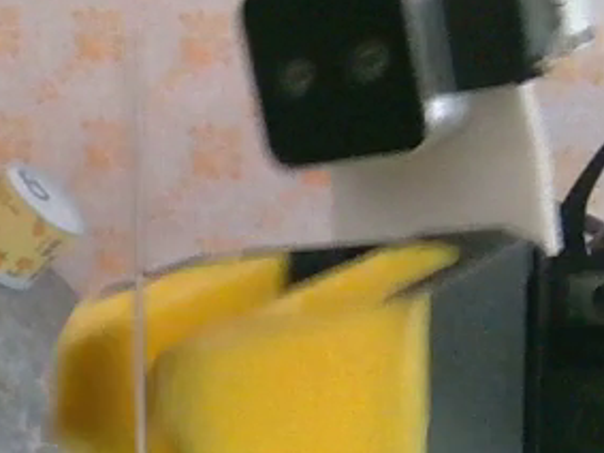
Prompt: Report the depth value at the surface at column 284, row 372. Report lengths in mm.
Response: roughly 107 mm

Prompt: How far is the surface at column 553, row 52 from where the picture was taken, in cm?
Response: roughly 18.5 cm

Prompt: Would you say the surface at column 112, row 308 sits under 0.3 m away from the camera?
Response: yes

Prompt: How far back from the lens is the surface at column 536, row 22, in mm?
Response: roughly 180 mm

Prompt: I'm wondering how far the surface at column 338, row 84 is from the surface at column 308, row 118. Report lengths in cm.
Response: roughly 1.0 cm

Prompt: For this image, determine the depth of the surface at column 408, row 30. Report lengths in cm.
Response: roughly 17.5 cm

